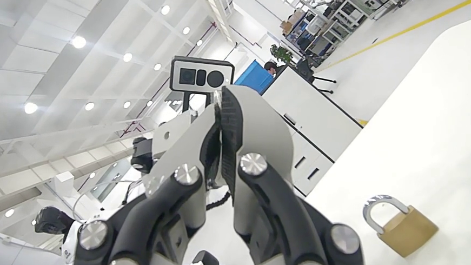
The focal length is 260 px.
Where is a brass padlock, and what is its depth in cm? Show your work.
Location: (409, 230)
Endpoints: (368, 199), (423, 244)
Apparent size = √((423 − 368)² + (244 − 199)²) = 71 px
Physical size ≈ 6.2 cm
Distance from the camera = focal length × physical size / apparent size = 260 × 6.2 / 71 = 22.7 cm
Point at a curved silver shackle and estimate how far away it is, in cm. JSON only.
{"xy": [375, 200], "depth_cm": 24.7}
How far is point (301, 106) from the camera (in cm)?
201.2
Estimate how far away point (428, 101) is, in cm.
37.9
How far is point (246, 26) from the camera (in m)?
7.067
